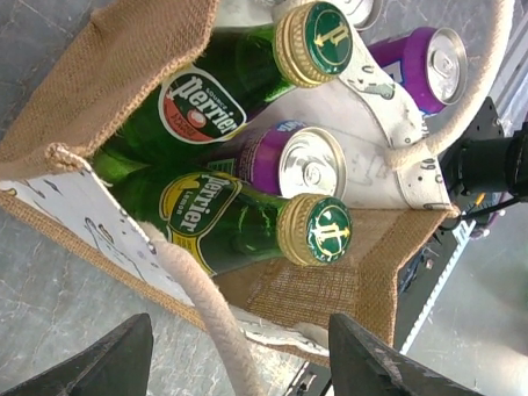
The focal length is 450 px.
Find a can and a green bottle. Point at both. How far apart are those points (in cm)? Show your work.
Can: pixel (425, 59), depth ≈ 31.4 cm
Green bottle: pixel (233, 227), depth ≈ 19.9 cm
Gap across the image ≈ 18.2 cm
Depth gap = 31.4 - 19.9 = 11.5 cm
Straight-line distance = √(gap across the image² + depth gap²) = √(18.2² + 11.5²) = 21.5 cm
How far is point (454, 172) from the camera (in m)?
0.53
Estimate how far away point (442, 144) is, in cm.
25.6
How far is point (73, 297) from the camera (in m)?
0.30
